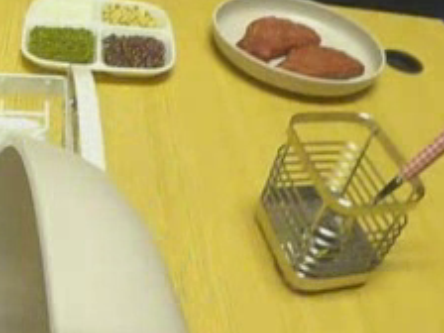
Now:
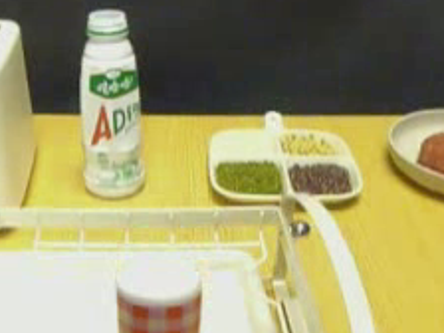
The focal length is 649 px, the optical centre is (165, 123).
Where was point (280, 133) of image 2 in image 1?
[104, 2]
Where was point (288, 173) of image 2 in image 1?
[102, 42]
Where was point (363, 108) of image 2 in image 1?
out of view
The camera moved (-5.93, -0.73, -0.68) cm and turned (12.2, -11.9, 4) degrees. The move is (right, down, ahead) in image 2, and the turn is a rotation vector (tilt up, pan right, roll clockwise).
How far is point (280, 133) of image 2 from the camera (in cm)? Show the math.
Same point in image 1: (104, 2)
Lens distortion: too large to triangulate
Depth ≈ 73.9 cm
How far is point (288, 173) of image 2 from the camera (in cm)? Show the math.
Same point in image 1: (102, 42)
Lens distortion: too large to triangulate
Depth ≈ 65.2 cm
